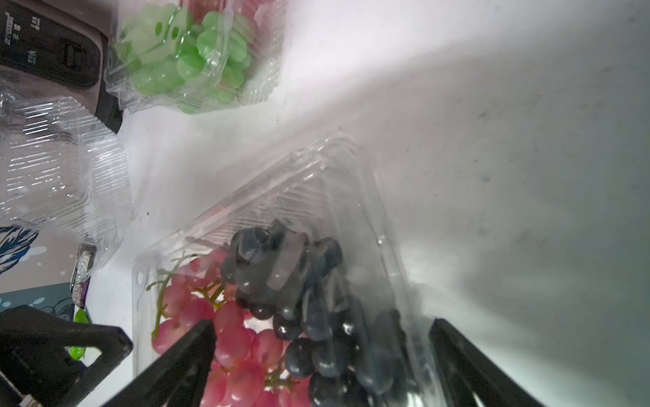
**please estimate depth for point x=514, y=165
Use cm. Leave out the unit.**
10.3

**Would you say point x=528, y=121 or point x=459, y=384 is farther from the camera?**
point x=528, y=121

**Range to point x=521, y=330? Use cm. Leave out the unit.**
10.0

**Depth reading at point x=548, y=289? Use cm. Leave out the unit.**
9.6

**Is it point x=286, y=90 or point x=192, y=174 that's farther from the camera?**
point x=192, y=174

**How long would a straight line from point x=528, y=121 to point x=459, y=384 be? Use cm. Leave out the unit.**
10.5

